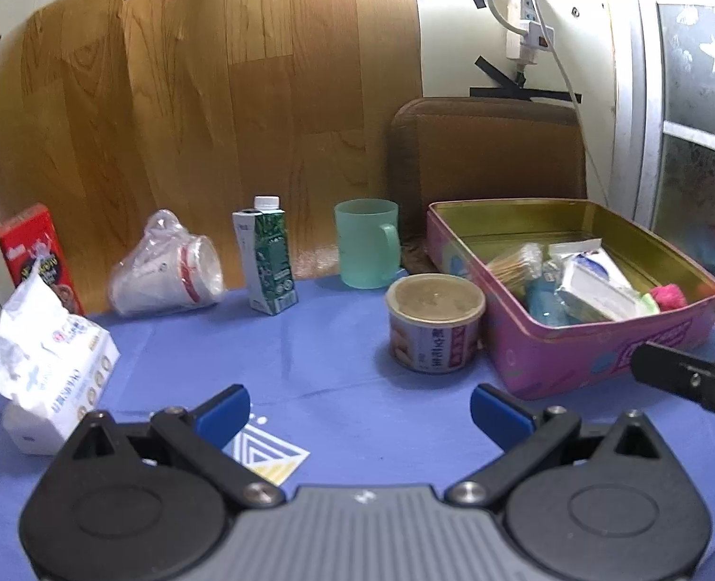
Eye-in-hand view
Of point (254, 315) and the blue cloth seen at (333, 359), which one is farther from the camera? It may not be in the frame, in which case answer "missing".
Answer:
point (254, 315)
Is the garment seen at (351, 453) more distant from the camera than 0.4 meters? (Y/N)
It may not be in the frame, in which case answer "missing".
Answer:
missing
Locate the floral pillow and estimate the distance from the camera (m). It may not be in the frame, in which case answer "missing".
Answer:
missing
In terms of distance to the camera, which is greater: the pink tin seen at (593, 359) or point (334, 97)? It may not be in the frame, in which case answer "missing".
Answer:
point (334, 97)
